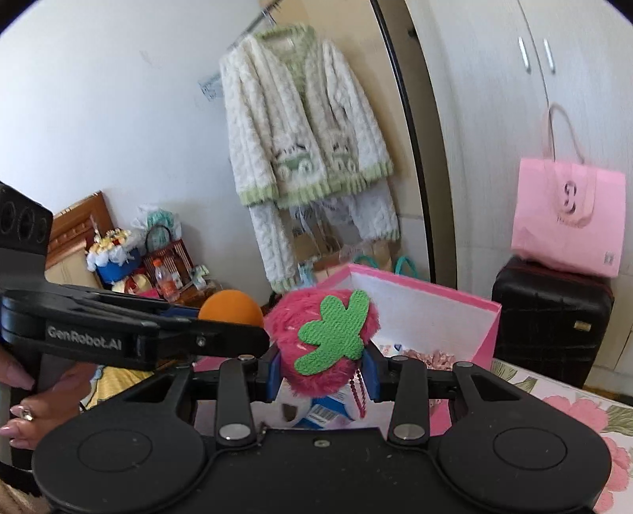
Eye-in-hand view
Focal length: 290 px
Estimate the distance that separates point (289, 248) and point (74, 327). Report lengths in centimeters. About 94.1cm.
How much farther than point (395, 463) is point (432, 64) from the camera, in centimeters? About 59.8cm.
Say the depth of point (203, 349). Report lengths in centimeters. About 11.7cm.
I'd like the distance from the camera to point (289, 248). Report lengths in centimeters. About 101.0cm.
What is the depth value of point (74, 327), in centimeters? About 7.7cm.
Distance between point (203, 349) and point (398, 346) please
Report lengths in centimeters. About 28.5cm.
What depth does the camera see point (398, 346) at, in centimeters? About 35.4cm.
